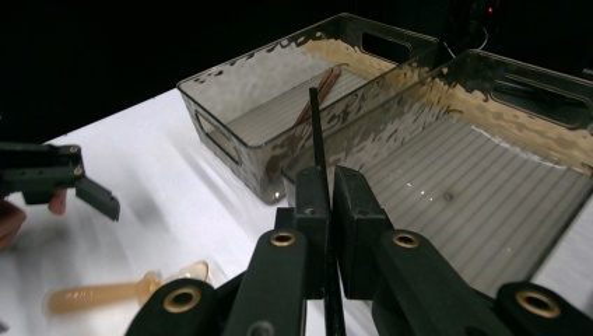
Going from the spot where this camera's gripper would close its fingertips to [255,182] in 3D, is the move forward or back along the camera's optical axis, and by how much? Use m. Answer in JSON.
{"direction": "forward", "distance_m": 0.169}

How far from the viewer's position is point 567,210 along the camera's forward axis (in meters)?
0.255

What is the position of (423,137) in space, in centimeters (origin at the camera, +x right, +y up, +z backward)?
(14.1, 3.4, -33.9)

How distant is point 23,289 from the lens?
25.9cm

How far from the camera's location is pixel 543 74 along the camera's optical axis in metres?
0.283

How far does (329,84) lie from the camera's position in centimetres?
43.0

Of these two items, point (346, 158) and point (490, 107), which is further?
point (490, 107)

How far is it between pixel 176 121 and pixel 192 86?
0.093 m

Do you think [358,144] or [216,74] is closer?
[358,144]

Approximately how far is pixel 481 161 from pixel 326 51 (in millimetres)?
260

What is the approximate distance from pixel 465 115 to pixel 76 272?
0.432 m

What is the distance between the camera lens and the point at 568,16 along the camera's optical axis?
1124 mm

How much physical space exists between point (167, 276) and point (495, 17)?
1681mm

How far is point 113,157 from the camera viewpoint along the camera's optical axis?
1.218 feet

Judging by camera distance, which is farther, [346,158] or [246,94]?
[246,94]

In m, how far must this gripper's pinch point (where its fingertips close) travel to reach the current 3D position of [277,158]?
0.150

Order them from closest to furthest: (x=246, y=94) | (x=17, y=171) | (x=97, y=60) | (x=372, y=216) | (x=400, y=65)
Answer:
1. (x=372, y=216)
2. (x=17, y=171)
3. (x=400, y=65)
4. (x=246, y=94)
5. (x=97, y=60)

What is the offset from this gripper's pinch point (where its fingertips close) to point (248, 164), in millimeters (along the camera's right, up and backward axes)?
(-51, 10, -156)

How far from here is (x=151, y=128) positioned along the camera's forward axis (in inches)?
16.03

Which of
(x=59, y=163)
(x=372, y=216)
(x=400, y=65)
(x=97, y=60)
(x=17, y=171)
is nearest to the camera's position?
(x=372, y=216)

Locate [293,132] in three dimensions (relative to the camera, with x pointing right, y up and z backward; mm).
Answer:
(-3, 30, -254)

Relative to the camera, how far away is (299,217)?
0.246ft

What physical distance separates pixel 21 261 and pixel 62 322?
90 mm

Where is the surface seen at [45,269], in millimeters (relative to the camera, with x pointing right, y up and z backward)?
(-225, -91, -270)

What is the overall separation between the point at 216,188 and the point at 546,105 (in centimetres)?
33.8

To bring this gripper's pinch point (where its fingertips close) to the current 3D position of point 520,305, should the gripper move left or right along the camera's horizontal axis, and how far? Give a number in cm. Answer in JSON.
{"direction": "right", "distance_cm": 3.0}

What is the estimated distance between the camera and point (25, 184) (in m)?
0.226
